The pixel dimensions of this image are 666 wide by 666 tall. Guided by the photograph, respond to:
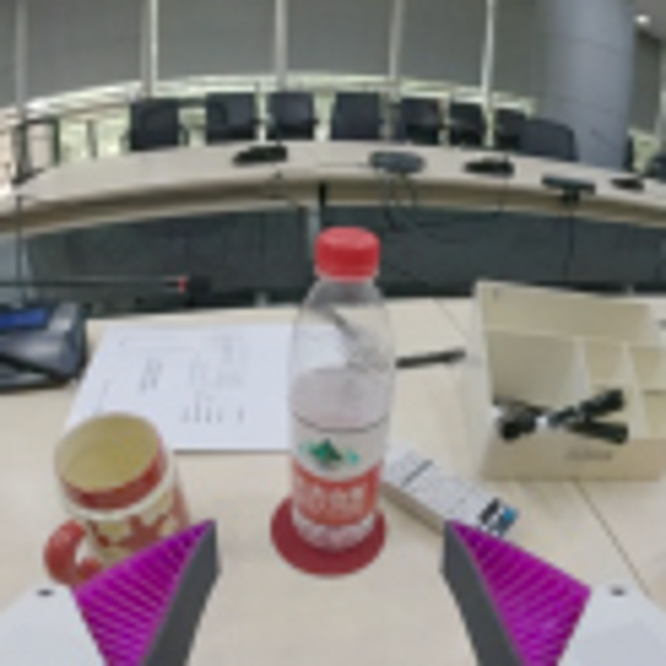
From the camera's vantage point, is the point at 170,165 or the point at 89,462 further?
the point at 170,165

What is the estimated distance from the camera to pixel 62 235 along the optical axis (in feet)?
5.495

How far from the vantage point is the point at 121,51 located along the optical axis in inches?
147.62

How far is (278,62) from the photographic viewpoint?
173.39 inches

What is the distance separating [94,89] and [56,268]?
3274 millimetres

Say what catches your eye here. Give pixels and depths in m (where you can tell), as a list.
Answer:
- water bottle (343, 403)
- mug (116, 490): 0.256 m

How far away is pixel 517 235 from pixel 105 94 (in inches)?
163.60

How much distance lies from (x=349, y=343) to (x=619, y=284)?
2815 millimetres

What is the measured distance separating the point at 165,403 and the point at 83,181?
59.75 inches

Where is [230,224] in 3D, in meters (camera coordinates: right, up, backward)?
(-0.420, 0.445, -1.874)

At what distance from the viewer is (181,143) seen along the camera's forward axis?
13.181 feet

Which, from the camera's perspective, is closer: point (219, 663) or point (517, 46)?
point (219, 663)

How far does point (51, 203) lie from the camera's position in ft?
4.496

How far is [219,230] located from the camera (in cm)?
187.7

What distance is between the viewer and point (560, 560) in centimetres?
31.4

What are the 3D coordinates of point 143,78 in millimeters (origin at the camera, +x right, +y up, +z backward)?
(-1905, 2587, -3994)

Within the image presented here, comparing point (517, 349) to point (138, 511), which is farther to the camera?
point (517, 349)

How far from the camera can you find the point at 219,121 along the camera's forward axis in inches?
157.31
